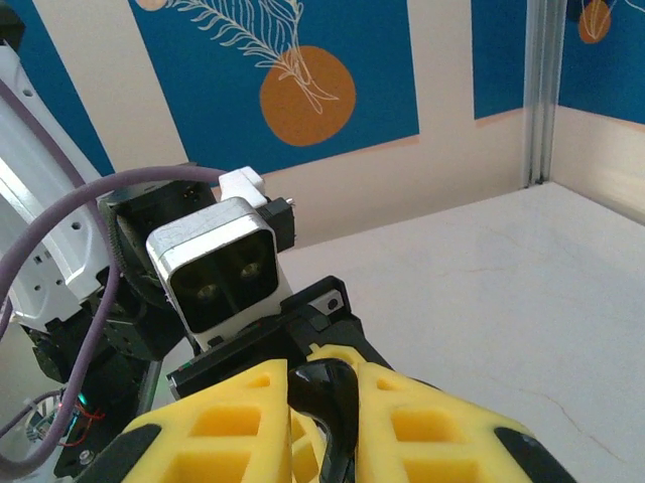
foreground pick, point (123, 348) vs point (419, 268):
Point (123, 348).
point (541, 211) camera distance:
0.654 m.
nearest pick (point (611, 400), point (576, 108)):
Point (611, 400).
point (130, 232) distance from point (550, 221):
0.624 m.
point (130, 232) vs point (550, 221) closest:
Point (130, 232).
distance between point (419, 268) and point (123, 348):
0.416 m.
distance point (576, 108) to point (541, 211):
0.194 m.
